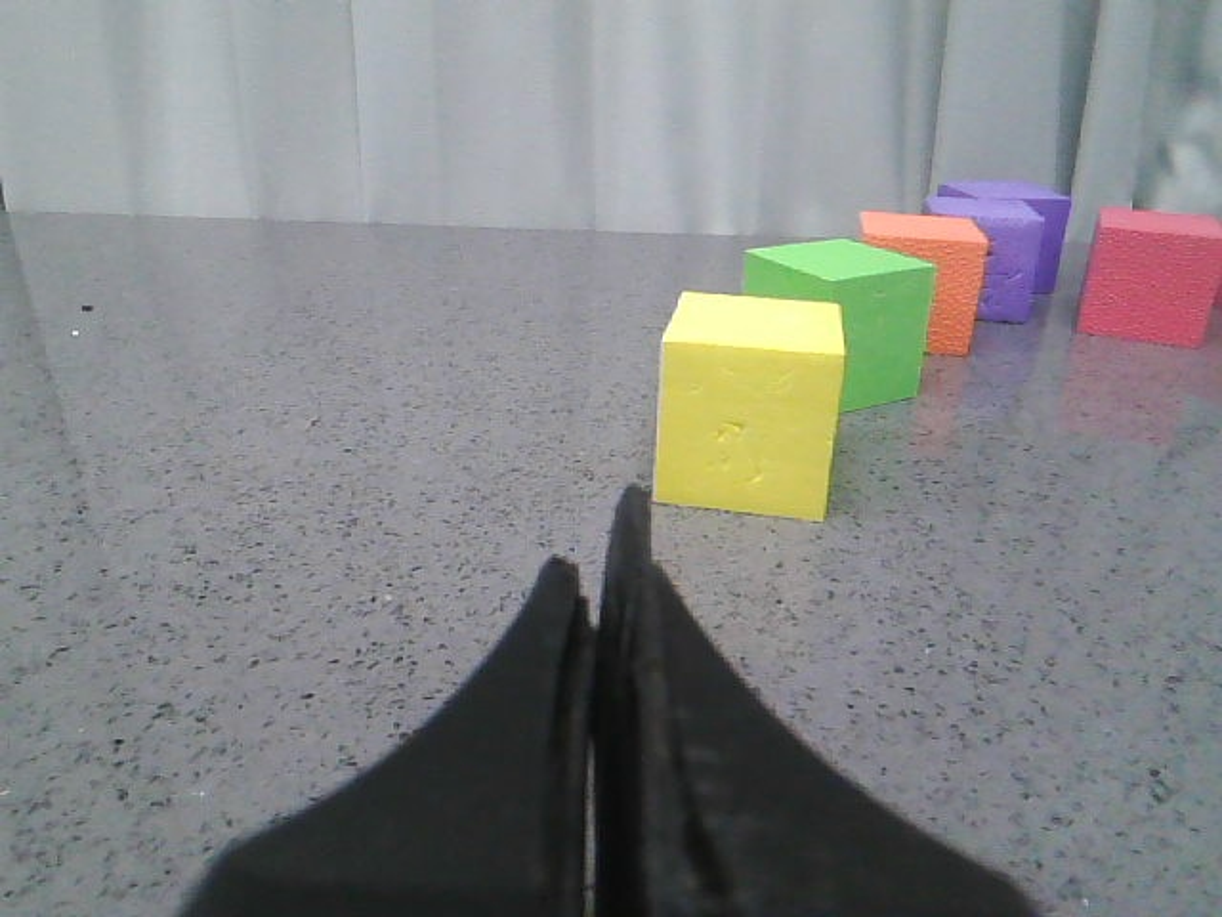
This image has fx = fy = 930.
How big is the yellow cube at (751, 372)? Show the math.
True size ≈ 8.0 cm
Opposite edges: (741, 511), (757, 298)
Size in the image = √((757 − 741)² + (511 − 298)²) = 214 px
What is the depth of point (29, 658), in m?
0.249
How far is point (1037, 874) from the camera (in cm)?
19.3
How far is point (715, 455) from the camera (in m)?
0.322
